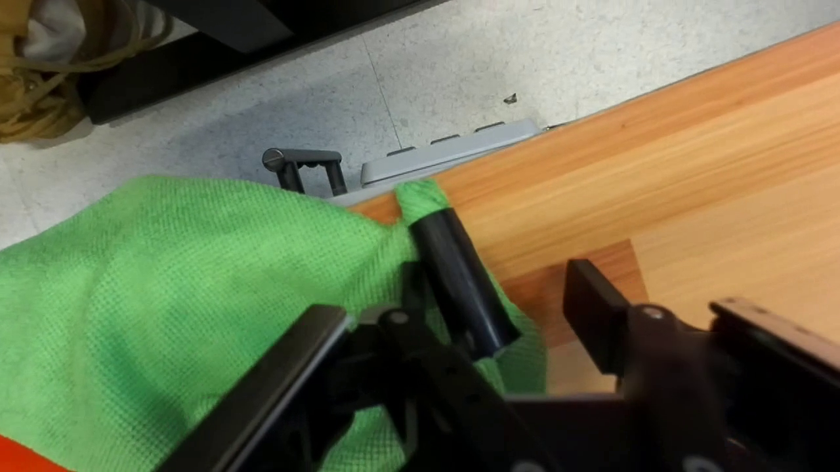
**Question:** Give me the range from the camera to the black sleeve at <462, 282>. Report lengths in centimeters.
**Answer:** It's 16.8 centimeters away.

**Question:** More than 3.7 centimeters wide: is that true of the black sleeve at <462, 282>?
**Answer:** No

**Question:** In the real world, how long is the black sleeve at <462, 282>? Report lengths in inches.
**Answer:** 2.1 inches.

